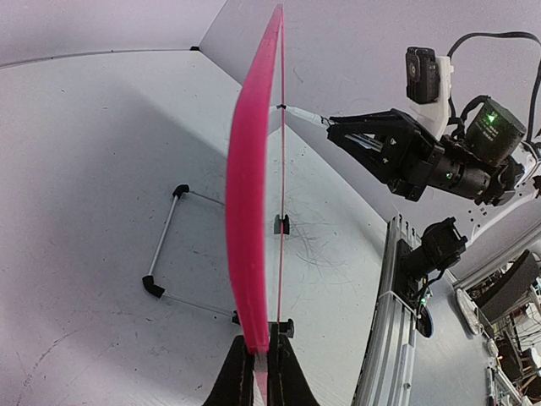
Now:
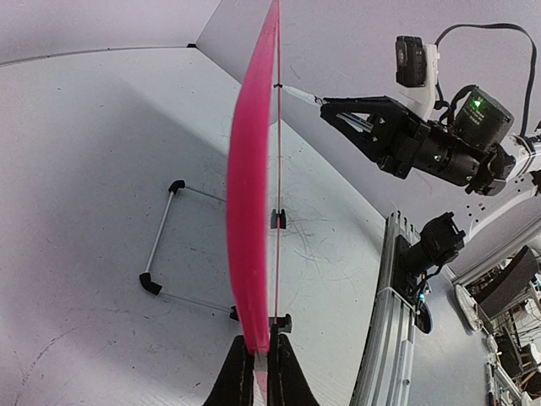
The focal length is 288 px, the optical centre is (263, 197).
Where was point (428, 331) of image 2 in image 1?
[429, 335]
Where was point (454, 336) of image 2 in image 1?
[455, 340]
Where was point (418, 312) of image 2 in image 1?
[419, 316]
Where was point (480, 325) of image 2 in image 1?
[481, 329]
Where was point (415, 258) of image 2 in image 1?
[416, 262]
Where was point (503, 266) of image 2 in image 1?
[504, 270]
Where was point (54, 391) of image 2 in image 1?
[56, 392]
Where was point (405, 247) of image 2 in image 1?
[406, 251]
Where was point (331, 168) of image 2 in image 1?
[333, 172]
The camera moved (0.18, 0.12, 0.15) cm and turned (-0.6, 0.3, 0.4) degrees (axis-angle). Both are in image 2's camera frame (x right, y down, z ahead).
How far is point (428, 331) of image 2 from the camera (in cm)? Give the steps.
Same point in image 1: (429, 335)
Lens distortion: too large to triangulate
Estimated depth ≈ 48.6 cm
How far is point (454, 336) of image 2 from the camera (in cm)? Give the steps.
Same point in image 1: (455, 340)
Lens distortion: too large to triangulate
Estimated depth ≈ 54.4 cm
